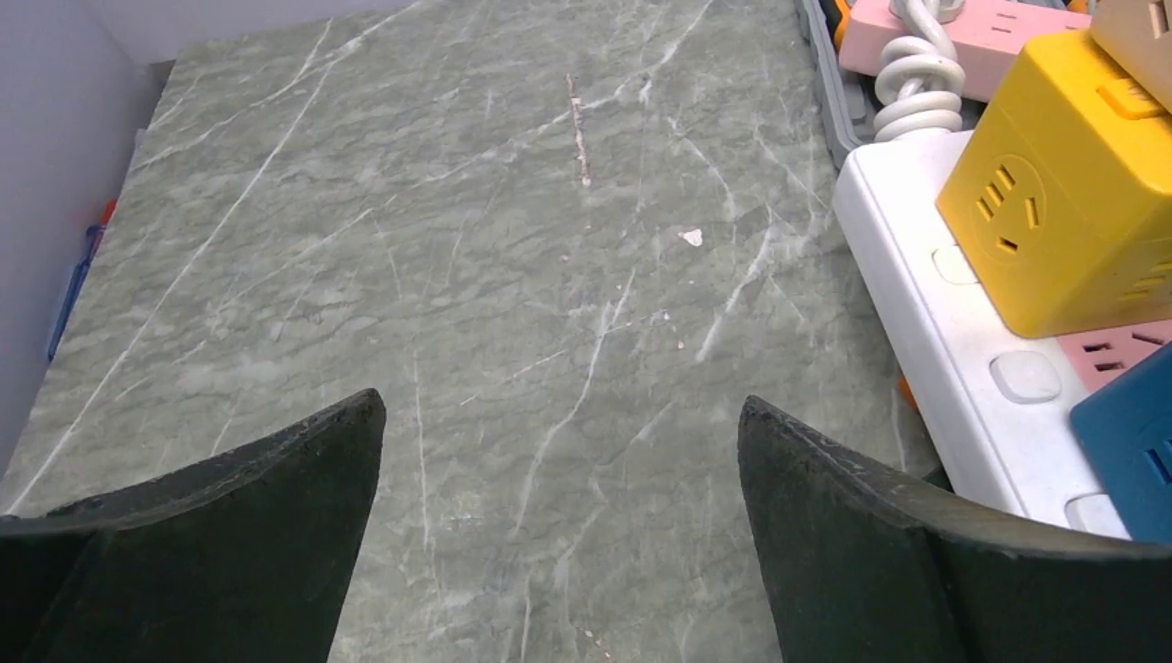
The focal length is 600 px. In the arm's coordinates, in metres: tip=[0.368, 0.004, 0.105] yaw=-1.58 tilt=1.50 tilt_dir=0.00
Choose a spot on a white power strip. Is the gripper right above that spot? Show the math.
White power strip: at (998, 390)
Spot straight below the gripper: (596, 521)
Offset right in the picture ≈ 0.120 m
Offset up in the picture ≈ 0.013 m
Picture right, in the arm's axes = (cos(yaw), sin(yaw)) = (cos(-1.58), sin(-1.58)) = (-0.009, -1.000)
Picture up, in the arm's axes = (-sin(yaw), cos(yaw)) = (1.000, -0.009)
Move = offset right × picture right + offset up × picture up = 0.120 × (-0.009, -1.000) + 0.013 × (1.000, -0.009) = (0.012, -0.120) m
New position = tip + move = (0.368, 0.004) + (0.012, -0.120) = (0.380, -0.116) m
Length of the move = √(0.012² + (-0.120)²) = 0.121 m
Lined up (within 0.02 m)? 0.121 ≥ 0.02, so no
